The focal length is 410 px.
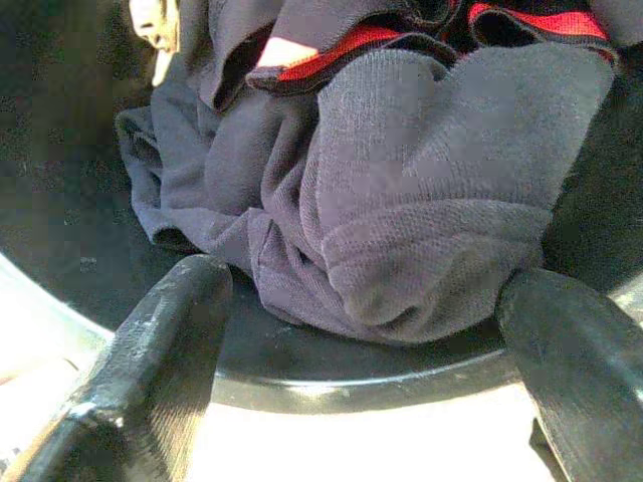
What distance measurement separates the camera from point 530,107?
92 mm

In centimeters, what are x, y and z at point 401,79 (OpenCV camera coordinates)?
(1.7, -3.6, 9.2)

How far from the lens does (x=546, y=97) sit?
0.09 m

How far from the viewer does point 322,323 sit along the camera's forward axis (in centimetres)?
12.5

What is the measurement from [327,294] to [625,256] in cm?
8.0

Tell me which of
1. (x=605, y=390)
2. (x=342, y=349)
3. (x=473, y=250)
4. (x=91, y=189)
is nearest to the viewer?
(x=605, y=390)

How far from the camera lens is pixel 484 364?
0.10 meters

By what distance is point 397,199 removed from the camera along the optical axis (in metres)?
0.09

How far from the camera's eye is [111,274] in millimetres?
152

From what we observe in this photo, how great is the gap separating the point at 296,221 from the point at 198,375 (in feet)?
0.19

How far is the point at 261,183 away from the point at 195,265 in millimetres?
61

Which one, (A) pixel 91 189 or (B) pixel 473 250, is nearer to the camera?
(B) pixel 473 250

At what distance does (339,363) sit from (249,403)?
29 mm

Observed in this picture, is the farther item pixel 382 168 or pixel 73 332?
pixel 73 332

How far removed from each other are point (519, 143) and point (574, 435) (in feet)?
0.19

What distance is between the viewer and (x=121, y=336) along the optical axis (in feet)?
0.21

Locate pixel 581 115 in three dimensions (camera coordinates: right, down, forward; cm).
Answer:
(5.9, -2.9, 9.4)

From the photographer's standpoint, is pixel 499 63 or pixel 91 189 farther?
pixel 91 189

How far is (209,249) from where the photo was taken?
0.497 ft

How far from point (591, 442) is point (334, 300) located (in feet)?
0.23

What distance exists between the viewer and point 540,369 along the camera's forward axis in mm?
83

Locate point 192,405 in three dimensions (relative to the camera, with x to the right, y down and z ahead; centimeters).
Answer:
(-2.3, 2.9, 7.2)

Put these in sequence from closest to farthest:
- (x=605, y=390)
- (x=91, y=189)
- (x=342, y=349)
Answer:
(x=605, y=390) < (x=342, y=349) < (x=91, y=189)
